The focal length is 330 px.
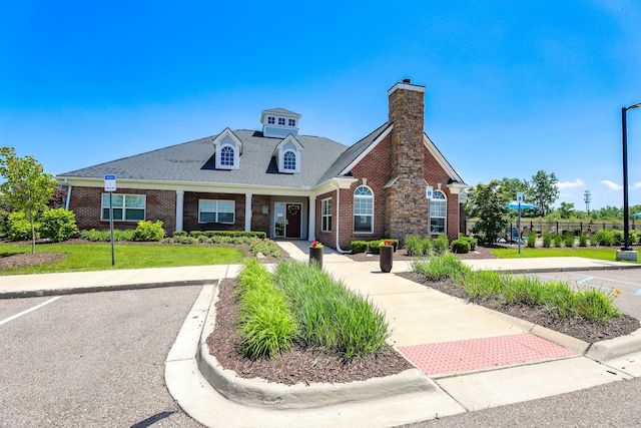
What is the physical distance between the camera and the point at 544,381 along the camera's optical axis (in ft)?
11.1

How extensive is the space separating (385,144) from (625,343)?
12.7 meters

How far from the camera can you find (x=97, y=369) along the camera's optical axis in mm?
3709

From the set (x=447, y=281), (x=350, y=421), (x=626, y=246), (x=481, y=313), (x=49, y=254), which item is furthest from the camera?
(x=626, y=246)

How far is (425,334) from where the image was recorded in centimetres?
466

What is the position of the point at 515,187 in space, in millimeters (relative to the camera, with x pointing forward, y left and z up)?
(75188, -44936, 6007)

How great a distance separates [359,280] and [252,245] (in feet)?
25.3

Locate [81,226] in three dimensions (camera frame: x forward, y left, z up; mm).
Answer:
(17219, 12619, -635)

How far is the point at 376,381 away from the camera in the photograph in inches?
122

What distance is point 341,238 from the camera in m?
15.0

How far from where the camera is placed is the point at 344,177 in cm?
1473

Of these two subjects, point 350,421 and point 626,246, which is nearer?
point 350,421

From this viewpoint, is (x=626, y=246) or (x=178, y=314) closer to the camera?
(x=178, y=314)

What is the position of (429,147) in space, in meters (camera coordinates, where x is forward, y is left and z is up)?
(16.25, -5.42, 3.30)

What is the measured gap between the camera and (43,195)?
11688 mm

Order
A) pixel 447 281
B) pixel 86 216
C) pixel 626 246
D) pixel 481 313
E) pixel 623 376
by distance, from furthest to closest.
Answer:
pixel 86 216, pixel 626 246, pixel 447 281, pixel 481 313, pixel 623 376

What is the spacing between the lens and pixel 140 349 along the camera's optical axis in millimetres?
4297

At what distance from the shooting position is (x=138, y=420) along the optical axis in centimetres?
275

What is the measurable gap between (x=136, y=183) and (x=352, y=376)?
18.0 metres

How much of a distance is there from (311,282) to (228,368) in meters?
2.43

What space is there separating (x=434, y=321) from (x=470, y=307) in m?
1.19

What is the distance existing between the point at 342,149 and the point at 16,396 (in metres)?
23.0

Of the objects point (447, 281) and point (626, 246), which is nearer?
point (447, 281)
